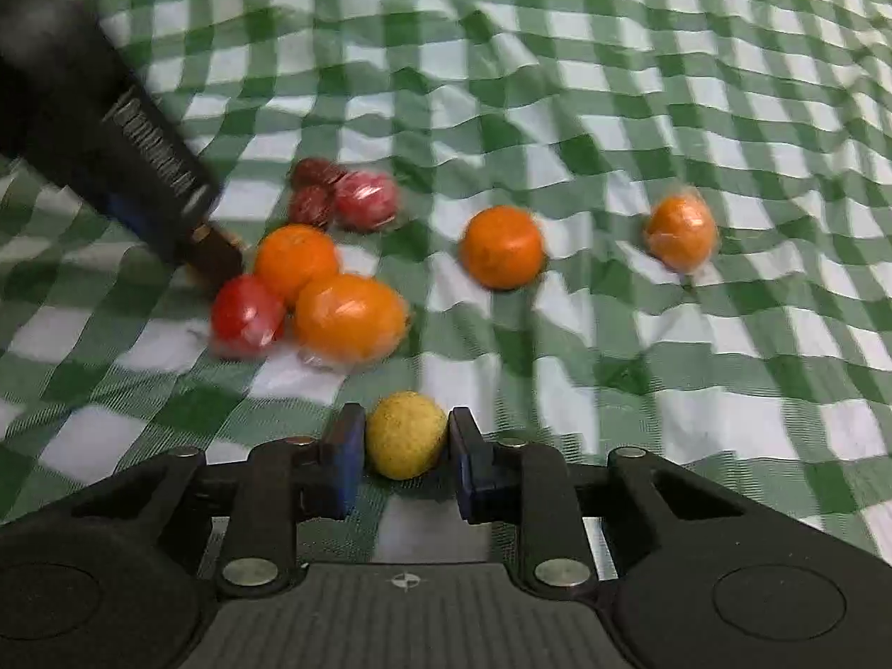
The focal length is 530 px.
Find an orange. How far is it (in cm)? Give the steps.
Position in the image: (501, 246)
Opposite edges: (461, 262), (541, 235)
Span in the image = √((541 - 461)² + (262 - 235)²) = 84 px
Real span ≈ 3.6 cm
Distance = focal length · real span / span in the image = 530 · 3.6 / 84 = 22.7 cm
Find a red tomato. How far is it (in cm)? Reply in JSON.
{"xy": [249, 316], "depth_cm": 18.3}
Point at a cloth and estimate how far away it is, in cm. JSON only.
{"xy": [567, 22], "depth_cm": 37.5}
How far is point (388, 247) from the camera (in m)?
0.24
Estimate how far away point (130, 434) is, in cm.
15.6
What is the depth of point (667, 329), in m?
0.21
